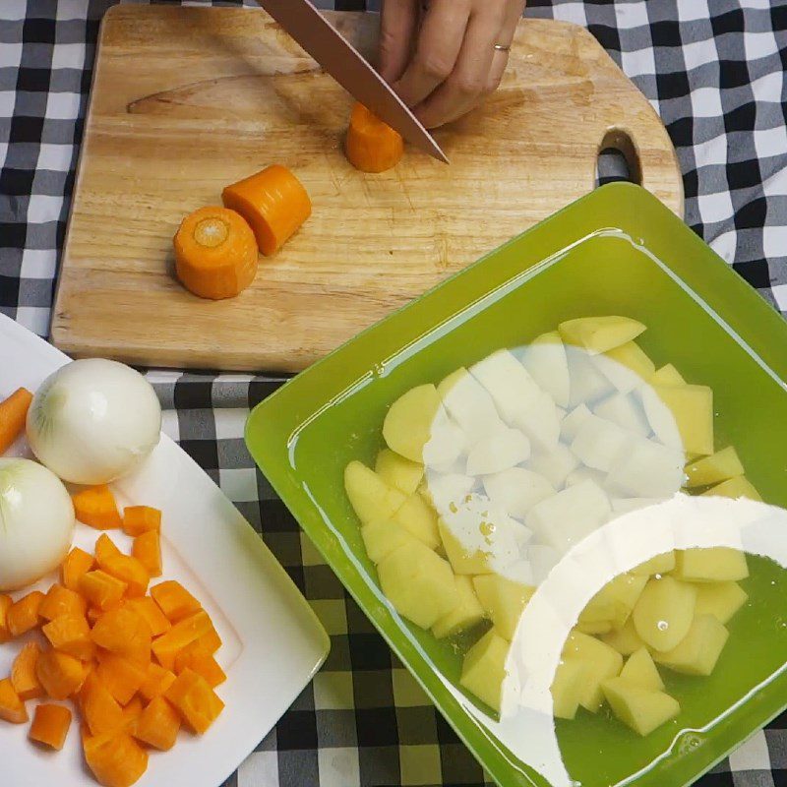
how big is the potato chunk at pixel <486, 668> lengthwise 1.6 inches
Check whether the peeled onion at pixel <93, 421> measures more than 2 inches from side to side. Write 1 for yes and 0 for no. 1
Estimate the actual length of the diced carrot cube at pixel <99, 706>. 1.3 inches
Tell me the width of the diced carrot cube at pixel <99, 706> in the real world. 0.8 inches
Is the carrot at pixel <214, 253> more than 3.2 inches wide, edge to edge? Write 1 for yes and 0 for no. 0
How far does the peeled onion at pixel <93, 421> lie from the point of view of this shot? 34.6 inches
